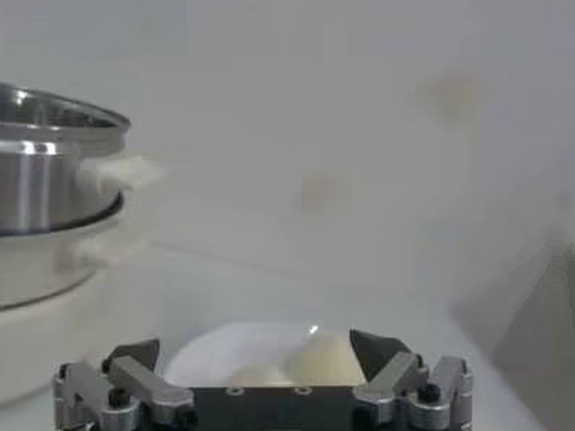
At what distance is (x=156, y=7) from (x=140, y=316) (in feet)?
1.431

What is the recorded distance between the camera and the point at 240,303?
693mm

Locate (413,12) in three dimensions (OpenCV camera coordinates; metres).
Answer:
(0.166, -0.273, 0.666)

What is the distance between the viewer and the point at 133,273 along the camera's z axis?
626 mm

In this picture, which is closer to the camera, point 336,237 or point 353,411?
point 353,411

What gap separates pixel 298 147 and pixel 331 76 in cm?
10.9

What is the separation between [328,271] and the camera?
0.739 metres

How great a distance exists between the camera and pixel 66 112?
1.474ft

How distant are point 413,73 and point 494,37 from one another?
0.113 m

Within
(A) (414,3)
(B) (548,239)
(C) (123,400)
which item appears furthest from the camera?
(B) (548,239)

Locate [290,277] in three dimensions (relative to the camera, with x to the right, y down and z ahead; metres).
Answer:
(0.002, 0.098, 0.745)

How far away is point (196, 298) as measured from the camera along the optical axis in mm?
640

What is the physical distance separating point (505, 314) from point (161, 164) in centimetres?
57.5

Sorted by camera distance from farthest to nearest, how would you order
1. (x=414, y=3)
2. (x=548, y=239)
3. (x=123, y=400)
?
(x=548, y=239) → (x=414, y=3) → (x=123, y=400)

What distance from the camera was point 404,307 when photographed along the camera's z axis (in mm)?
745

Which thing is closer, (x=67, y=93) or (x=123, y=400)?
(x=123, y=400)

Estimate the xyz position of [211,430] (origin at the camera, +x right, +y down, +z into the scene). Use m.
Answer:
(-0.023, 0.066, 0.139)

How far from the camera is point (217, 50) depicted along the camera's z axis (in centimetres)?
68.1

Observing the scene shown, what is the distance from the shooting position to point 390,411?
0.153 metres

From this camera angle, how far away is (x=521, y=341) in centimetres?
75.3

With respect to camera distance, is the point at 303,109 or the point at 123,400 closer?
the point at 123,400

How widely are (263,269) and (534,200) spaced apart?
40.7cm

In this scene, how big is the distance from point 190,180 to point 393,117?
1.013ft
